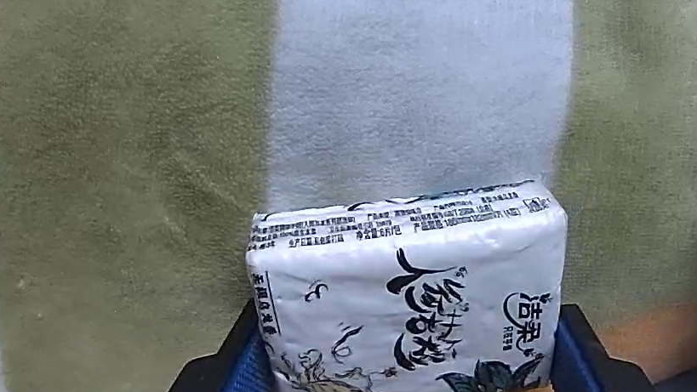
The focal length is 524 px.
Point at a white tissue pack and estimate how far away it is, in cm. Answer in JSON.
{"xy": [406, 303], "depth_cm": 9.5}
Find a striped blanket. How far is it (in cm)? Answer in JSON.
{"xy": [117, 43], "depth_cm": 10.5}
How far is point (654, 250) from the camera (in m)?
0.119
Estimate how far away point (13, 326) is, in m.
0.096
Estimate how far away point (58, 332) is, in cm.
9.9
